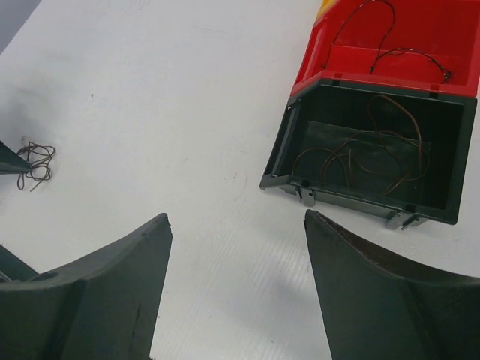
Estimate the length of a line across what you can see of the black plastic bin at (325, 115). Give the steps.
True span: about 18.2 cm
Opposite edges: (277, 137), (465, 168)
Span in pixels = sqrt((465 - 277)^2 + (168 - 137)^2) = 191 px
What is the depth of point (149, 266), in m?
0.11
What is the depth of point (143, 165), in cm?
41.9
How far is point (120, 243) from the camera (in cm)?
10.2
